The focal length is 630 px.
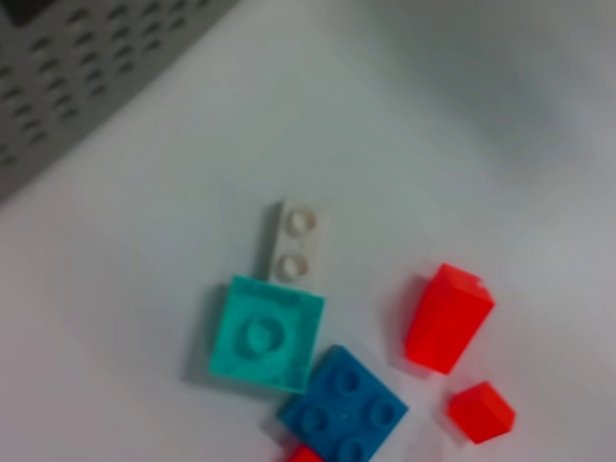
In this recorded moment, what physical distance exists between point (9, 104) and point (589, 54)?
21.9 centimetres

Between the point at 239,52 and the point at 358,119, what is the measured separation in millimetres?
49

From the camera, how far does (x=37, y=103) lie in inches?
5.96

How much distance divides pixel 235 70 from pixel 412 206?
0.265 ft

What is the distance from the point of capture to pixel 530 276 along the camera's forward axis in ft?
0.781

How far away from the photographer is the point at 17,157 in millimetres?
167

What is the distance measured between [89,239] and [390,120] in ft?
0.378

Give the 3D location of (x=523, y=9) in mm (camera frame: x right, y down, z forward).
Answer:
(86, -88, 256)

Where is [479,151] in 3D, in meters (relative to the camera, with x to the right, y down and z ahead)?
(0.065, -0.030, 0.242)

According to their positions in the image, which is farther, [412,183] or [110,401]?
[412,183]

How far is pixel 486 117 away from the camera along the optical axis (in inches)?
9.63

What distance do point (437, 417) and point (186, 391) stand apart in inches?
3.45

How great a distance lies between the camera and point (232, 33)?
22.7 centimetres

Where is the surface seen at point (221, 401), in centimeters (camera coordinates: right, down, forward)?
(-2.8, 5.6, 20.7)

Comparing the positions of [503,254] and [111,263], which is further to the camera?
[503,254]

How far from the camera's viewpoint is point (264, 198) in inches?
8.68

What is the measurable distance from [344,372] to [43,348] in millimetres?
96

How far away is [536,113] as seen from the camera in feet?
0.820

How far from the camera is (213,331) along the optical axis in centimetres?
21.0

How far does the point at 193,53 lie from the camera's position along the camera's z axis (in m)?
0.223
